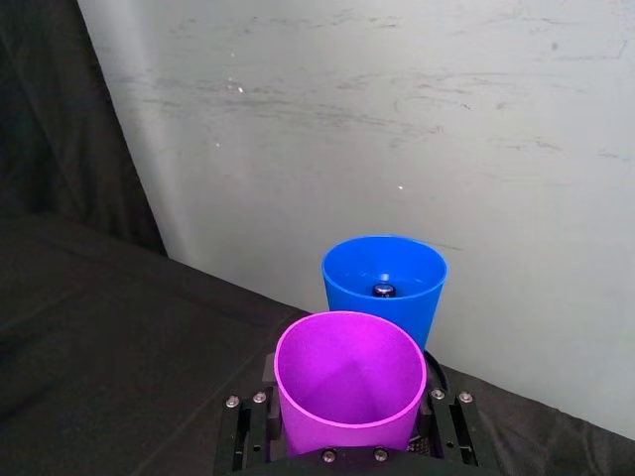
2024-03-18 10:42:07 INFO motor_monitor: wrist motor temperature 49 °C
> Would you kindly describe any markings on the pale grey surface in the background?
It has dark, streaky scuffs and scratches, along with a few small white specks.
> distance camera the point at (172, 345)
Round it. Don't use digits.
sixteen inches
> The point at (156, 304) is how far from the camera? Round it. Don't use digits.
eighteen inches
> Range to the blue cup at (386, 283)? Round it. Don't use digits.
nine inches
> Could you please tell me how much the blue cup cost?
I can't tell what the blue cup cost from a photo.
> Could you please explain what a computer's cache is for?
A cache keeps frequently used data close at hand so that it can be accessed more quickly.
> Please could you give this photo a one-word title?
Cups
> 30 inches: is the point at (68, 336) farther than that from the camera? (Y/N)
N
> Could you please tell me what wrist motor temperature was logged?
49 °C
